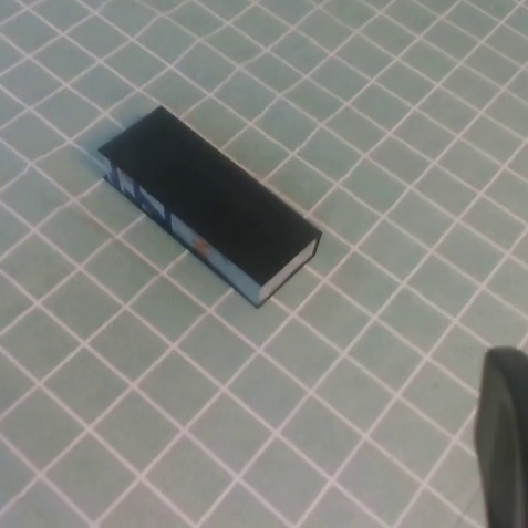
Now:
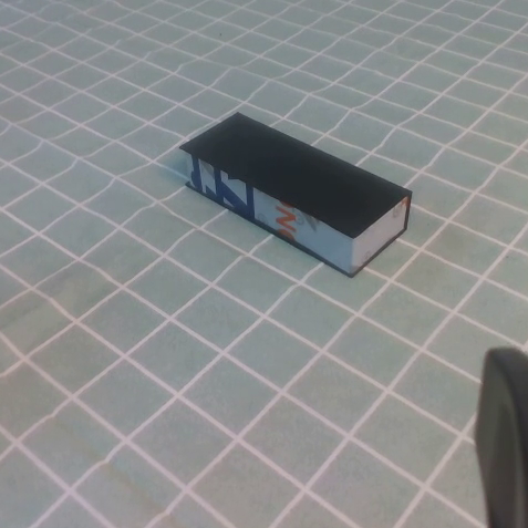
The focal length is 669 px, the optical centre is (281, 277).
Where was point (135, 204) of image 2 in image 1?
[51, 201]
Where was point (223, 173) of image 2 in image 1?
[140, 187]
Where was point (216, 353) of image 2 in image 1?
[126, 385]
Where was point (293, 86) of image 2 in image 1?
[225, 50]
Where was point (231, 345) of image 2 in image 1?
[141, 378]
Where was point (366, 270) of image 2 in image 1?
[272, 300]
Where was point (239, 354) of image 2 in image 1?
[147, 388]
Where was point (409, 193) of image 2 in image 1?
[318, 234]
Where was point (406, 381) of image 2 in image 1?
[293, 424]
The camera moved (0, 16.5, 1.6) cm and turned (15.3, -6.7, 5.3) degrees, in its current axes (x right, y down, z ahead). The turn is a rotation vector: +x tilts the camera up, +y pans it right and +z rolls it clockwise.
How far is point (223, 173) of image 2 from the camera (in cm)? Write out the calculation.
Match in image 1: (140, 187)
Lens distortion: small
Corrected for the turn = (140, 187) rotated by (-15.3, 6.7, -5.3) degrees = (221, 376)
Disparity in y = 376 - 173 = 203 px
Pixels from centre = 376 - 277 = 99 px
Depth = (focal length · move down - pixels from centre · move ahead) / disparity = (669 · 16.5 - 99 · 1.6) / 203 = (11038.5 - 158.4) / 203 = 10880.1 / 203 = 53.6 cm
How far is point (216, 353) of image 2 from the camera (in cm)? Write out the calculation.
Match in image 1: (126, 385)
Lens distortion: small
Corrected for the turn = (126, 385) rotated by (-15.3, 6.7, -5.3) degrees = (217, 589)
Disparity in y = 589 - 353 = 236 px
Pixels from centre = 589 - 277 = 312 px
Depth = (focal length · move down - pixels from centre · move ahead) / disparity = (669 · 16.5 - 312 · 1.6) / 236 = (11038.5 - 499.2) / 236 = 10539.3 / 236 = 44.7 cm
